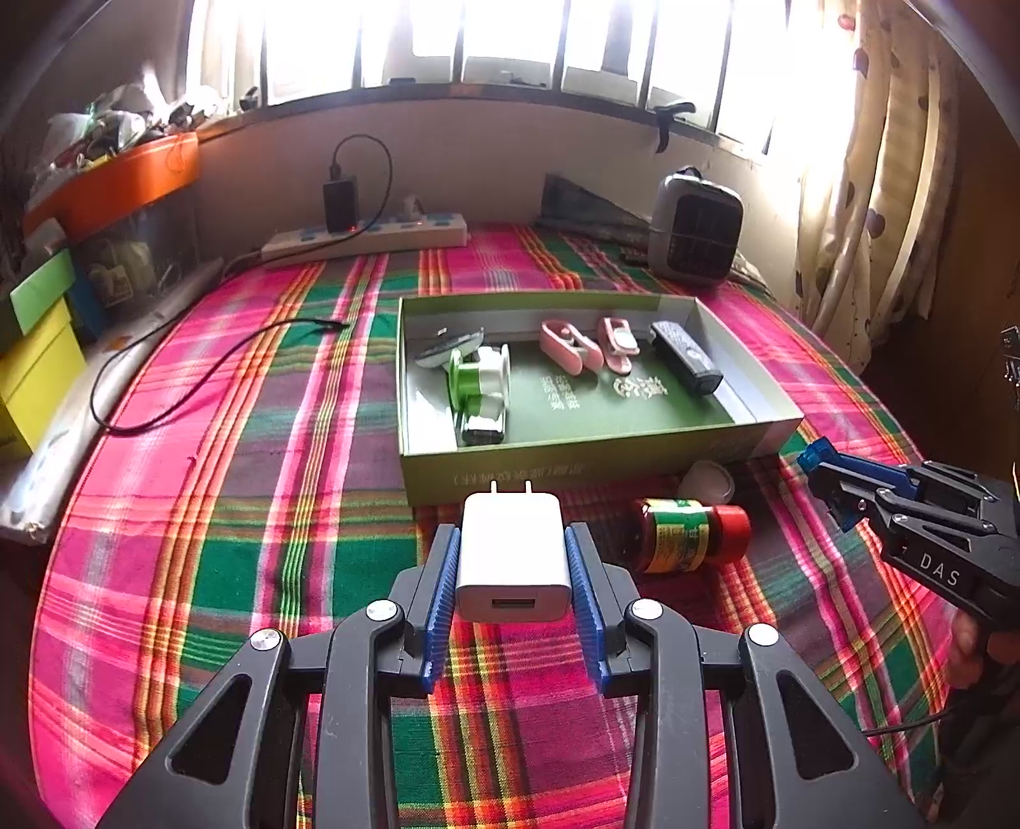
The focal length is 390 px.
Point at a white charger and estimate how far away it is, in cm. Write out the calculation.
Pixel: (511, 568)
Edge pixels: (459, 552), (565, 552)
Span in the image = 565 - 459 = 106 px
Real span ≈ 3.0 cm
Depth = focal length * real span / span in the image = 390 * 3.0 / 106 = 11.0 cm
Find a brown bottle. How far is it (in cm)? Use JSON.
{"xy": [670, 536], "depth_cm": 14.4}
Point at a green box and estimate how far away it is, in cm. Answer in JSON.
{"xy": [568, 444], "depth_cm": 16.5}
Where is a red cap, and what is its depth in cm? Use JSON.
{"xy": [734, 525], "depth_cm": 15.0}
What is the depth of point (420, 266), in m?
0.382
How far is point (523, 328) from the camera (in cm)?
28.3
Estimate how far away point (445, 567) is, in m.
0.098
